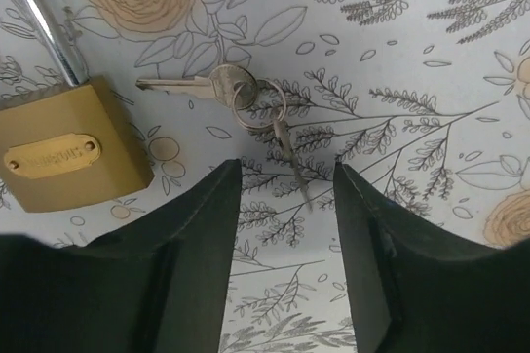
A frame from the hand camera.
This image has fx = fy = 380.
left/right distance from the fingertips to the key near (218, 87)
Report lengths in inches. left by 1.0
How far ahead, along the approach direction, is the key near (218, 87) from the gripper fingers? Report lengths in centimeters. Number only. 1.7
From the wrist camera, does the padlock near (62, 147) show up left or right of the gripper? left
